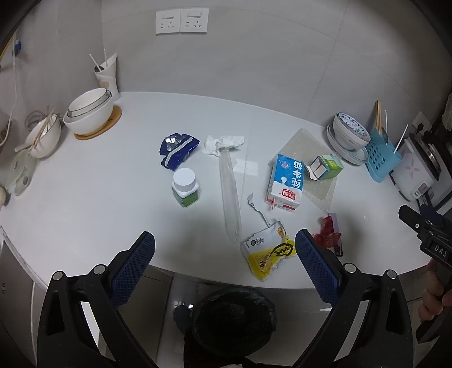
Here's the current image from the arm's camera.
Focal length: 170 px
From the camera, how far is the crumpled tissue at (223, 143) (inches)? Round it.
15 inches.
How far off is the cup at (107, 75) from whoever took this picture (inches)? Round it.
16 inches.
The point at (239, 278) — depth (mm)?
259 millimetres.
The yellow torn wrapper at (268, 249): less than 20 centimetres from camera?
No.
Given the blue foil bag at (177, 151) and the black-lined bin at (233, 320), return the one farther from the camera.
The black-lined bin.
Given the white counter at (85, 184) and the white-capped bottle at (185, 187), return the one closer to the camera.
The white-capped bottle.
